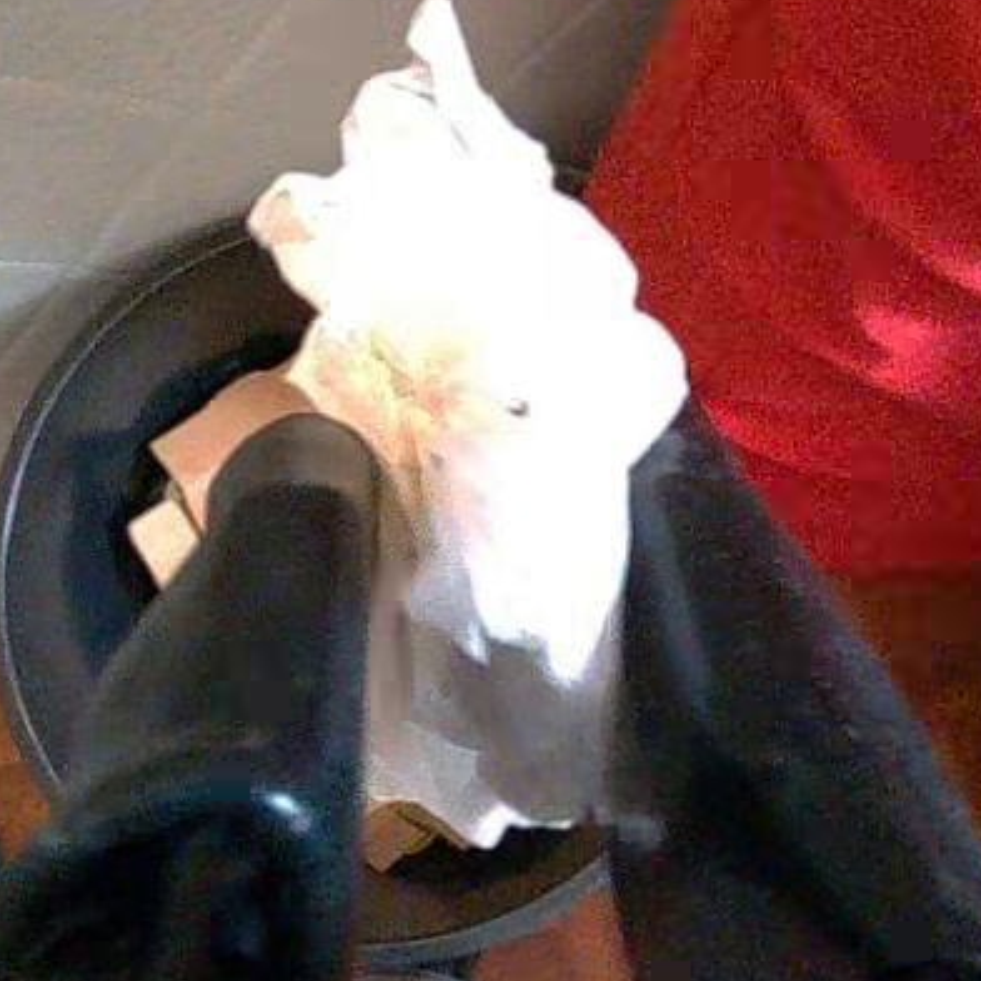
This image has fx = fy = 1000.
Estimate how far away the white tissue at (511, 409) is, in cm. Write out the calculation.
Physical size ≈ 2.6 cm
Edges: (369, 440), (684, 373)
Size in the image = √((684 − 369)² + (440 − 373)²) = 322 px
Distance = focal length × physical size ÷ size in the image = 1000 × 2.6 ÷ 322 = 8.1 cm
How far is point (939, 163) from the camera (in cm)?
20.3
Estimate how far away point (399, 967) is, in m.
0.38
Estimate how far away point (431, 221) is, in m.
0.09
